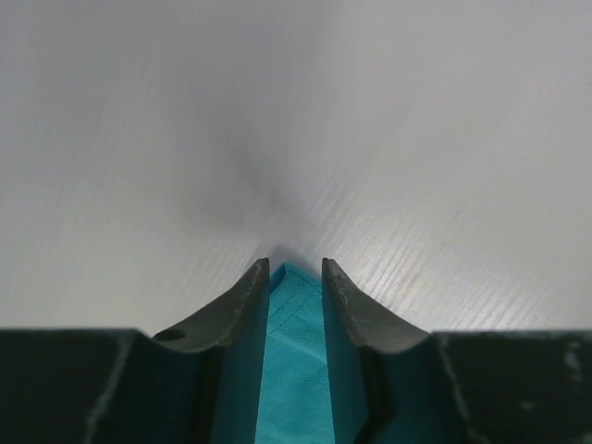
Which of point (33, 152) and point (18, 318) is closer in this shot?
point (33, 152)

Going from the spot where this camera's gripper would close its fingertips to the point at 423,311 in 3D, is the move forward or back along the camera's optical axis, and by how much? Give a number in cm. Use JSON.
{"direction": "forward", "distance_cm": 2.2}

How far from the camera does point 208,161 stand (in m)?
0.153

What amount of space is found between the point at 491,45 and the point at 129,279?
0.628 ft

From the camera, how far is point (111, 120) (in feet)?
0.489

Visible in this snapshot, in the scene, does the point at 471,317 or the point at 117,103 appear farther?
the point at 471,317

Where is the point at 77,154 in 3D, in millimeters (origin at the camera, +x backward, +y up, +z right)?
(-153, 32, -97)

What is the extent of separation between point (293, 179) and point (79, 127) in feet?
0.314

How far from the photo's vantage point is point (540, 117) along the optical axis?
0.491 ft

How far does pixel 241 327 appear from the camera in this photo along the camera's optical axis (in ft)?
0.255

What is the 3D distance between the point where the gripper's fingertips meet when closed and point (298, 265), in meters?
0.017

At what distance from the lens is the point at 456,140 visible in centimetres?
15.1

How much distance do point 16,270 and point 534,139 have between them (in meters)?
0.248

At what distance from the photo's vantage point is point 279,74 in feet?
0.476

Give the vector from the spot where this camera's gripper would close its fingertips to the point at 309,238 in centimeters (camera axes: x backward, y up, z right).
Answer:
(-1.3, 1.2, 0.7)

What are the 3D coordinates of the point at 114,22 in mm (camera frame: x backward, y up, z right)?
(-140, 82, -75)

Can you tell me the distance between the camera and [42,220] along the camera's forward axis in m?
0.160

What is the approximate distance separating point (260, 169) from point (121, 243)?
0.074m

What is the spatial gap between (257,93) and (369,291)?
0.103 meters

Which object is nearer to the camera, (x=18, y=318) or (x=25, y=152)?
(x=25, y=152)

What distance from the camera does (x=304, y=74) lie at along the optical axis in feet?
0.476

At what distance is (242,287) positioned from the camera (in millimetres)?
108

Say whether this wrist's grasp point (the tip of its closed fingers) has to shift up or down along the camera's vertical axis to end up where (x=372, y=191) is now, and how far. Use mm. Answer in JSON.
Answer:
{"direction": "up", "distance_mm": 33}

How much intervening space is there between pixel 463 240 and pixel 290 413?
5.06 inches

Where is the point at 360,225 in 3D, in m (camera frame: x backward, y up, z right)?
(-0.161, 0.000, 0.028)
